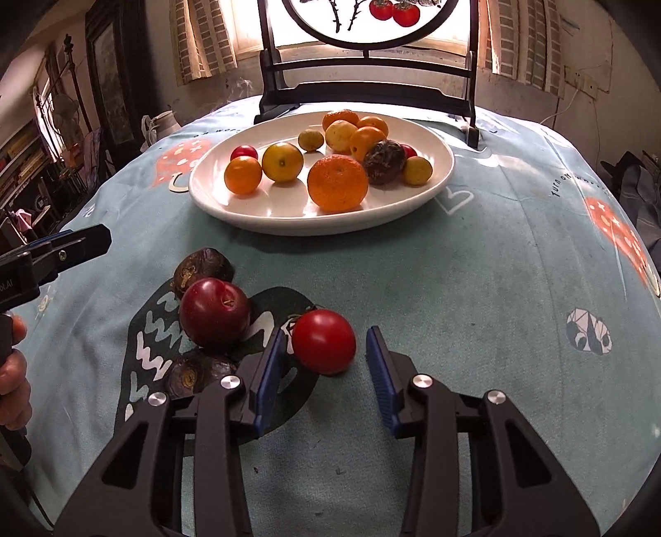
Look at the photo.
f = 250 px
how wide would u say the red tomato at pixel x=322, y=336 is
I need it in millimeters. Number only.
31

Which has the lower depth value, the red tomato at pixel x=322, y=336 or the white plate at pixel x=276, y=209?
red tomato

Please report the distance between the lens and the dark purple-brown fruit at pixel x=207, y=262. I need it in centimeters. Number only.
14.8

